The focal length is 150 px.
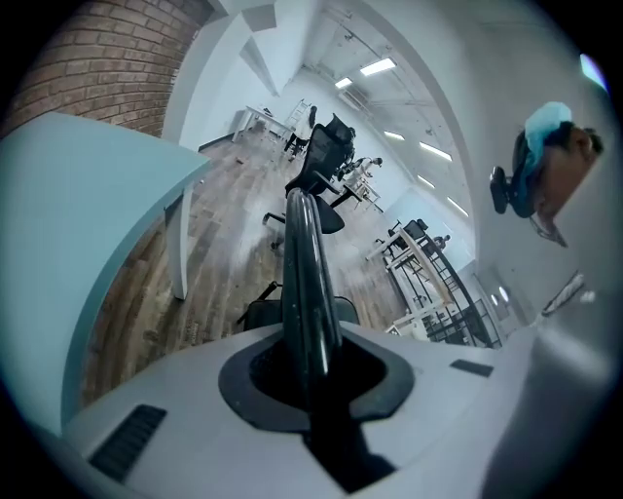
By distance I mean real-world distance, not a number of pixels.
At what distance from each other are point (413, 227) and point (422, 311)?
254.9 cm

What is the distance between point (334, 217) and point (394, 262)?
2099 millimetres

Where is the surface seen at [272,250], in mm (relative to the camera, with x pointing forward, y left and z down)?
(1286, 352, 22)

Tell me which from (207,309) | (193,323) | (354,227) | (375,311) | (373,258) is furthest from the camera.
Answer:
(354,227)

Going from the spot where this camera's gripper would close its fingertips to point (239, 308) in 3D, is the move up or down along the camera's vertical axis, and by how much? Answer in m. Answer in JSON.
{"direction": "down", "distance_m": 0.315}

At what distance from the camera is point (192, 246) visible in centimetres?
84.7

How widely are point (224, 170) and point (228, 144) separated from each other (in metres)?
1.196

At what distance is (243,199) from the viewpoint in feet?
4.964

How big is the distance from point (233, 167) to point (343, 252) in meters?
2.051

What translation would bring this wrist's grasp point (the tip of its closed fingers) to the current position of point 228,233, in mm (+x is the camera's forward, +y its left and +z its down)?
(1001, 691, -177)

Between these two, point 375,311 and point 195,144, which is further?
point 375,311

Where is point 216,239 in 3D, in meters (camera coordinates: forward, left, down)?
(1.008, 0.724, -0.070)

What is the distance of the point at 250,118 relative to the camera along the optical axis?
9.429ft

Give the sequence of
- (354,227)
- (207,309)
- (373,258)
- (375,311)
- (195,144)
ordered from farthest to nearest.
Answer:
(354,227) > (373,258) > (375,311) > (195,144) > (207,309)

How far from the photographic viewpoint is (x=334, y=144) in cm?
117.4

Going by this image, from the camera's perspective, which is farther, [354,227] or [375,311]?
[354,227]

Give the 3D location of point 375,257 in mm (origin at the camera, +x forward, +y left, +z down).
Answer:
(2802, -1274, 187)

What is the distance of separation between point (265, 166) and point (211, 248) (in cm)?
221.6

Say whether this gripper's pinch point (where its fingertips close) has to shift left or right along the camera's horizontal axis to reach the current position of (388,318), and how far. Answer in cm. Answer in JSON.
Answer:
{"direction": "right", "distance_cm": 103.1}

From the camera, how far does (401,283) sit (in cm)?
259.6

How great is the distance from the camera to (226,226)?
114.1 cm

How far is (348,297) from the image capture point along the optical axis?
154.5 cm

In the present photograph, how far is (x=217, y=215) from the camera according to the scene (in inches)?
45.20

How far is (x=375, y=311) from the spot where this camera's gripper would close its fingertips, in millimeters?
1887

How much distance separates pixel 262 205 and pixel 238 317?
4.195 feet

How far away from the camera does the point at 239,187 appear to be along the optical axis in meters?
1.608

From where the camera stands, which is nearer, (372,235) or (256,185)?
(256,185)
